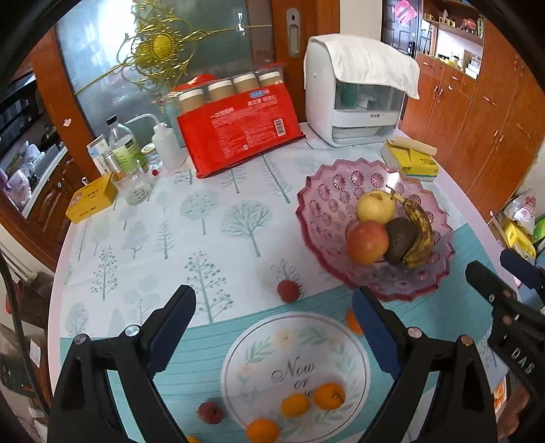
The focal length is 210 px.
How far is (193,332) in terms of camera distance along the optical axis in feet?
0.889

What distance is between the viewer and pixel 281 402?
20.8 cm

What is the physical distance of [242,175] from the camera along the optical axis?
18.12 inches

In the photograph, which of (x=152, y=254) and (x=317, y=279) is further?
(x=152, y=254)

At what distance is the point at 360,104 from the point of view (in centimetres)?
40.6

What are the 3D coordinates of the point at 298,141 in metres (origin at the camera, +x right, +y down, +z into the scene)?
(0.074, -0.243, 0.529)

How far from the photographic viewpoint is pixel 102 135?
43.7 cm

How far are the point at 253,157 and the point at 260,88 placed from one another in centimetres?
17.6

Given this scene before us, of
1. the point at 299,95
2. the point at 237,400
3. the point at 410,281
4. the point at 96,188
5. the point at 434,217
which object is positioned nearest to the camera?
the point at 237,400

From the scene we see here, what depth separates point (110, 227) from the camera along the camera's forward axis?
403 mm

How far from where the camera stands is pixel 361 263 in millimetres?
286

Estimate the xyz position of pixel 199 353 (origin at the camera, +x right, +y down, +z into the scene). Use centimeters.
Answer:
(-10.4, 17.7, 25.2)

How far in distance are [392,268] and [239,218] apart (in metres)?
0.284

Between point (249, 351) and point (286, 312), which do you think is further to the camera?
point (286, 312)

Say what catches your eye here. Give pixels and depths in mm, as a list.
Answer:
- desk (204, 218): 394 mm
- red berry (289, 291): 275 mm
- pear (375, 206): 312 mm
- pink bowl (320, 204): 344 mm

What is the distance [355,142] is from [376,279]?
40.0 centimetres

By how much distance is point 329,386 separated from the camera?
198mm

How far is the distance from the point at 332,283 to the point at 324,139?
0.382 metres
